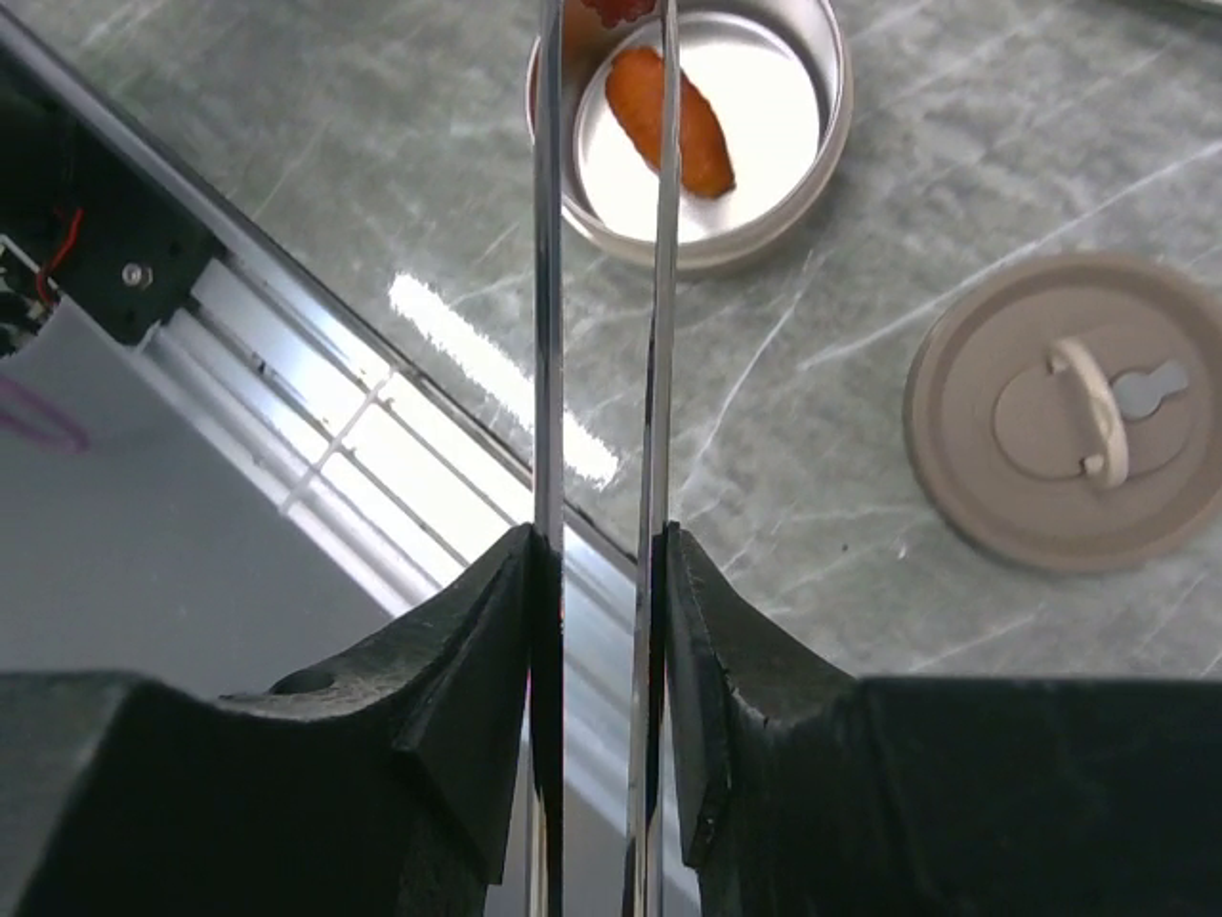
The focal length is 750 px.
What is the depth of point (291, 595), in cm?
35.3
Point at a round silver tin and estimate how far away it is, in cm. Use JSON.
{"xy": [766, 62], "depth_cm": 29.5}
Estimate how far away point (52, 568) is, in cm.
37.7
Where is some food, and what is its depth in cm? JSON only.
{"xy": [634, 81], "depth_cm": 28.9}
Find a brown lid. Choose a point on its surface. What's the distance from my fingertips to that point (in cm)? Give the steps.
Where the fingertips would meet: at (598, 547), depth ~ 14.9 cm
Brown lid: at (1062, 405), depth ~ 26.8 cm
Forward = object depth - fingertip depth = 26.8 - 14.9 = 11.9 cm
Right of the fingertips ~ 16.3 cm
Down from the fingertips ~ -3.6 cm
Total distance = sqrt(forward**2 + right**2 + down**2) = sqrt(11.9**2 + 16.3**2 + (-3.6)**2) = 20.5 cm
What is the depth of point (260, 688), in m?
0.359
